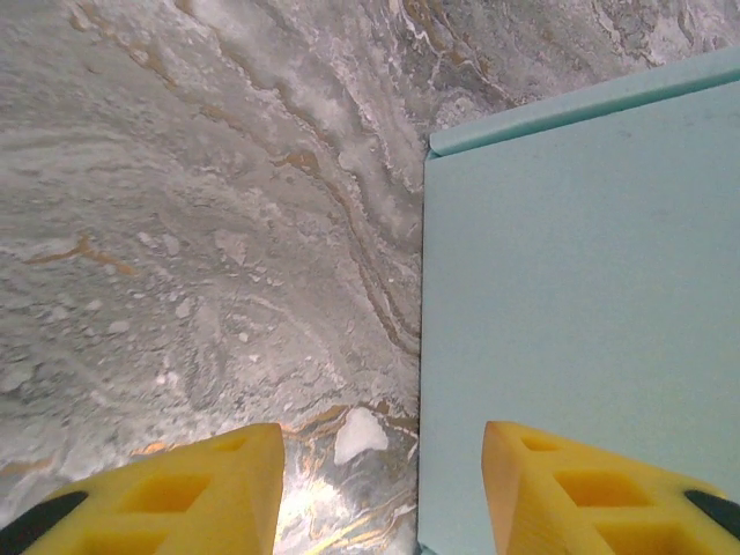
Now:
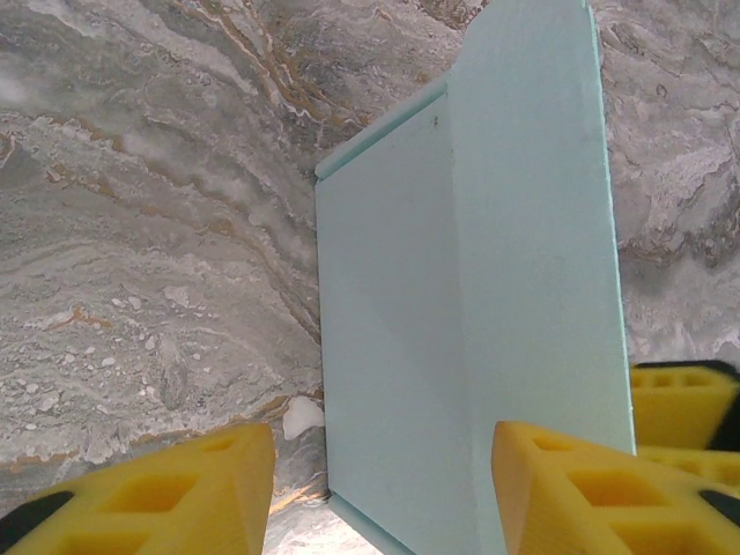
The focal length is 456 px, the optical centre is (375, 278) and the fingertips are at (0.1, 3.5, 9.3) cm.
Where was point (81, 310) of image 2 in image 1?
[90, 241]
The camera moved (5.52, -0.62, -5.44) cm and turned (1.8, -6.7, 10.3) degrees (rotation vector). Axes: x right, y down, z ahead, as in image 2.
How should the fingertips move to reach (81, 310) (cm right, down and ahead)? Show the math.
Same point in image 1: (90, 241)
Lens distortion: small
Corrected for the turn = (90, 241) rotated by (-1.8, 6.7, -10.3) degrees = (159, 301)
Disparity in x = 159 - 81 = 78 px
Pixels from centre = 159 - 375 = -216 px
Depth = (focal length * move right - pixels from centre * move ahead) / disparity = (456 * 5.52 - (-216) * (-5.44)) / 78 = (2517.12 - 1175.04) / 78 = 1342.08 / 78 = 17.2 cm
Right of the camera ≈ -11.3 cm
Down from the camera ≈ 1.2 cm
From the fingertips = (right, down, depth) - fingertips = (-11.3, 1.2, 17.2) - (0.1, 3.5, 9.3) = (-11.4, -2.3, 7.9) cm
Between the fingers? no
